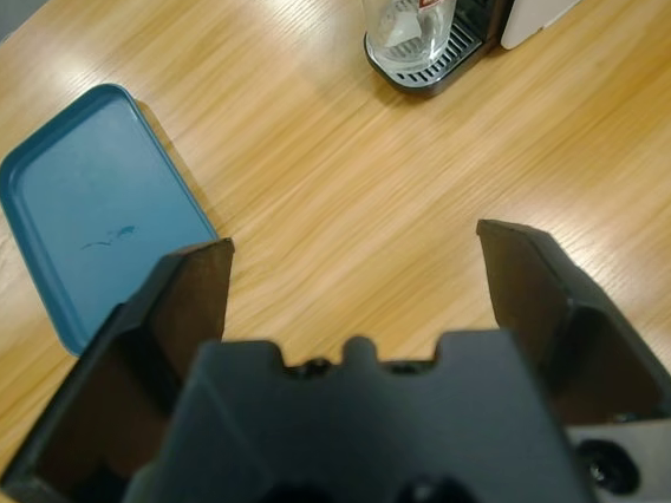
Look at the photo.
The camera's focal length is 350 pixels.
depth separation point (160, 357) to point (401, 292)	8.2 in
point (134, 396) z distance from camera	3.0 in
range point (259, 86) to point (401, 292)	9.4 in
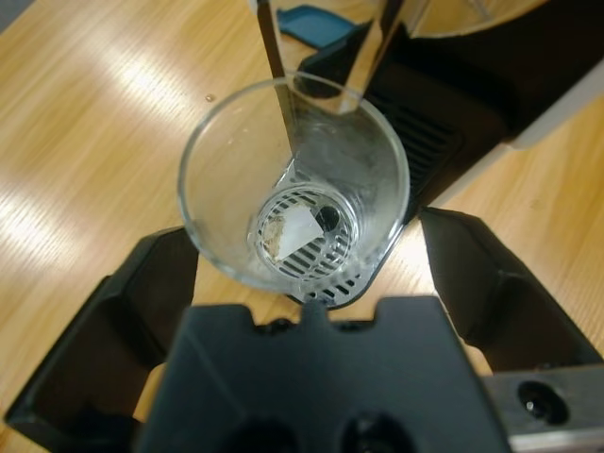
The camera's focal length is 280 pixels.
depth separation point (535, 330) to the drip tray at (429, 152)	1.3 in
point (120, 37) z distance from camera	9.4 in
range point (82, 296) to the drip tray at (429, 152)	9.0 in
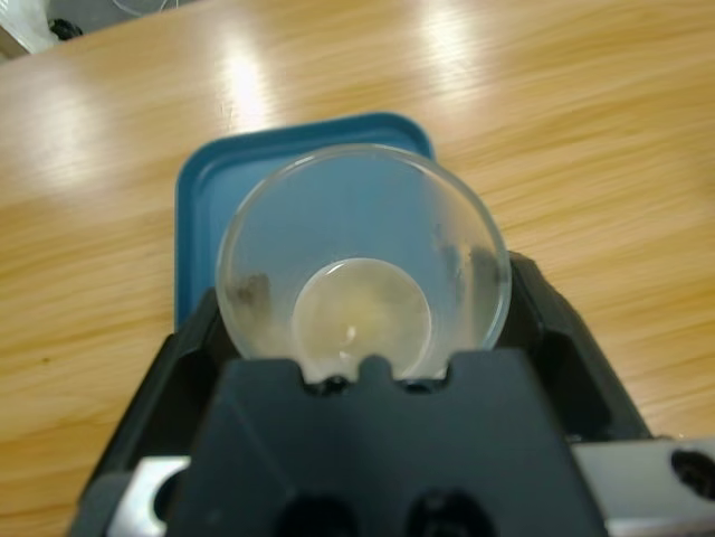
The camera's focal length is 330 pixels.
depth separation point (590, 326) to point (127, 93)	2.7 in
point (83, 486) z distance from camera	7.4 in
range point (629, 135) to point (127, 93)	14.6 in
